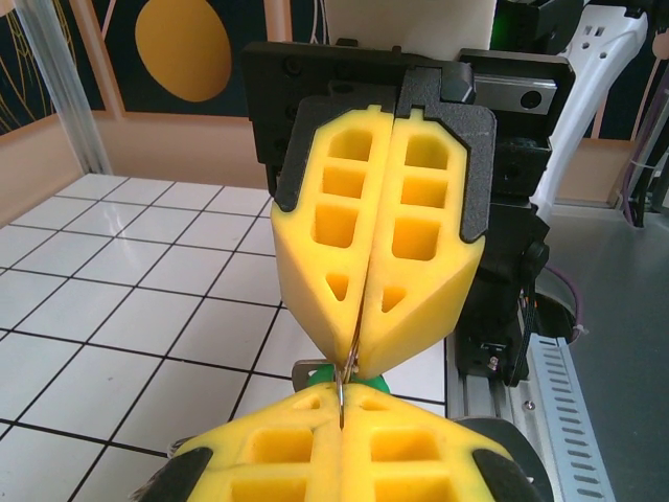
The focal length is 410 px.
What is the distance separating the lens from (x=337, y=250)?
0.314 feet

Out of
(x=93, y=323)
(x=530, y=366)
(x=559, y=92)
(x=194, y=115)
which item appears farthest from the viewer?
(x=194, y=115)

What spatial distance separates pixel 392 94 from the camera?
120mm

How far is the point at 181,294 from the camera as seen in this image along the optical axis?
0.532m

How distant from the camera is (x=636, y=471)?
34.7 cm

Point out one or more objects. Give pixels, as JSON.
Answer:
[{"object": "green key", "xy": [322, 374]}, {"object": "keyring", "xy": [350, 367]}]

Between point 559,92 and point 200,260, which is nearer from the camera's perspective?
point 559,92

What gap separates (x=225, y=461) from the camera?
61 millimetres

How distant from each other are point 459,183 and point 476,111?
2.4 cm

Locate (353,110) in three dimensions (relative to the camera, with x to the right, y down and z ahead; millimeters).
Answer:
(6, -40, 115)

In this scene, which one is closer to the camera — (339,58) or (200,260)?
(339,58)

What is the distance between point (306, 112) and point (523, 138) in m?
0.075

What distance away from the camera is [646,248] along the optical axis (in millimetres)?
602

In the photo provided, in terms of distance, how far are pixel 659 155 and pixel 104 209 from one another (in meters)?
0.896

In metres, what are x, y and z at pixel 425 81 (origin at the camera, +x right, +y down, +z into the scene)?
(0.026, -0.049, 0.117)

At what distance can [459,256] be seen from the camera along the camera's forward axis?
93mm

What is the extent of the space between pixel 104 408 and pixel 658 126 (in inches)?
31.62

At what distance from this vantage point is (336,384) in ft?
0.288
